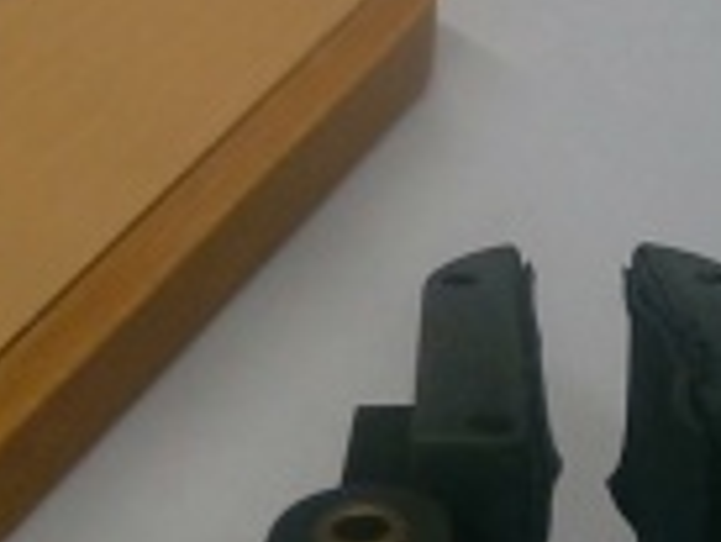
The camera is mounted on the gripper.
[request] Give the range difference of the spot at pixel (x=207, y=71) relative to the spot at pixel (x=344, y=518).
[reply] It's 10.5 cm deeper.
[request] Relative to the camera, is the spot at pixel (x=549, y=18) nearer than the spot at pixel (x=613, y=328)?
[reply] No
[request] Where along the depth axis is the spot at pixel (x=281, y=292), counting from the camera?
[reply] Somewhere near 18.0 cm.
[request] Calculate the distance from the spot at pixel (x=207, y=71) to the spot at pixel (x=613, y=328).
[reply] Just about 7.4 cm.
